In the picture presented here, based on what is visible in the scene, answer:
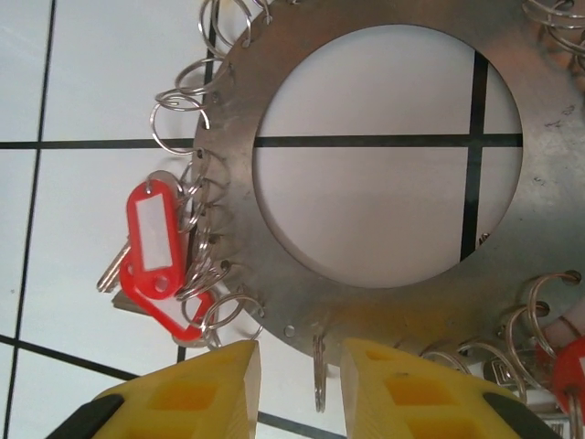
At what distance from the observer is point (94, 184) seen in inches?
6.53

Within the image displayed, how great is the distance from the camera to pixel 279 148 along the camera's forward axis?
5.22 inches

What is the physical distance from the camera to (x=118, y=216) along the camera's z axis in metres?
0.159

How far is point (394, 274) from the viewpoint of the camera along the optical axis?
0.378ft

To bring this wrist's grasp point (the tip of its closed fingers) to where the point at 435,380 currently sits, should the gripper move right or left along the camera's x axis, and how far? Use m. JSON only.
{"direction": "right", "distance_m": 0.025}

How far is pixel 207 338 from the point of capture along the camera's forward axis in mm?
138

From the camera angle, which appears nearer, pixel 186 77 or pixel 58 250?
pixel 186 77

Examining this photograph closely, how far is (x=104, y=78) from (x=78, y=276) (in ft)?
0.306

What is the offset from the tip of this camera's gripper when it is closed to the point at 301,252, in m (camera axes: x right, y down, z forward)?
(0.001, -0.024, 0.034)

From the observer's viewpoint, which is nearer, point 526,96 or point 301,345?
point 526,96

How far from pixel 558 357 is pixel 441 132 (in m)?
0.071

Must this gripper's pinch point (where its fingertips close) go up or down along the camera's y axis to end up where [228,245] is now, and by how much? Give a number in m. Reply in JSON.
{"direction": "up", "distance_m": 0.026}

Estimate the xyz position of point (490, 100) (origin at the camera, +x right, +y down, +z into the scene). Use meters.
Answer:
(0.060, -0.037, 0.108)

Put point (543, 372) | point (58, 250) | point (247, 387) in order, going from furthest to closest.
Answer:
point (58, 250) > point (543, 372) > point (247, 387)

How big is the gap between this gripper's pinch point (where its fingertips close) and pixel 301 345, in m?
0.033

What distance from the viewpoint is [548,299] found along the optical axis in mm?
99

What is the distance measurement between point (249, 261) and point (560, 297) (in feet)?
0.316

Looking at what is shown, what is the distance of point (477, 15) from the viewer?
11.0 cm

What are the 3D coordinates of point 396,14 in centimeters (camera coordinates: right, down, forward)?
(3.5, -6.9, 11.9)

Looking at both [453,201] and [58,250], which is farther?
[58,250]

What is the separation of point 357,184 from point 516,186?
4.7 centimetres

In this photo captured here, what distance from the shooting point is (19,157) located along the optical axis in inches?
7.35

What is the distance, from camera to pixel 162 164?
0.499ft

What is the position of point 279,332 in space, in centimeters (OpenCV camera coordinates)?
(-0.5, 3.9, 12.8)

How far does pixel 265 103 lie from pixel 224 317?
0.269 ft

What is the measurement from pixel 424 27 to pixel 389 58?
0.046ft

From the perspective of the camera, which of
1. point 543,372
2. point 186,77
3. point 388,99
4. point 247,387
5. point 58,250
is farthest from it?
point 58,250
